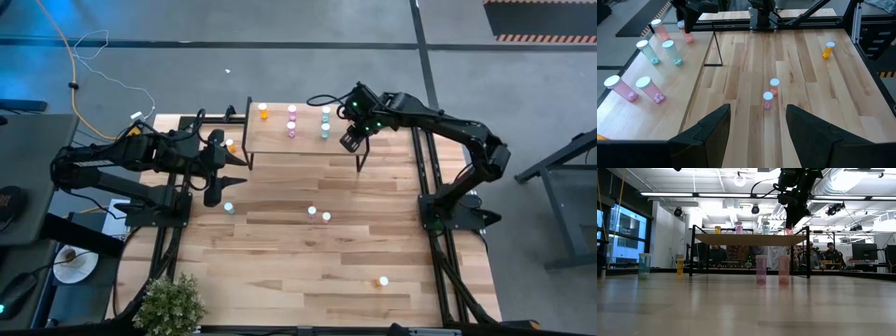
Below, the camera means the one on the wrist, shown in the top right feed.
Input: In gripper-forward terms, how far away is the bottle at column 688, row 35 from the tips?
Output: Approx. 35.9 cm.
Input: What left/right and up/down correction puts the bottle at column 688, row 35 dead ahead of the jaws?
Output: 18.2 cm to the left, 4.2 cm up.
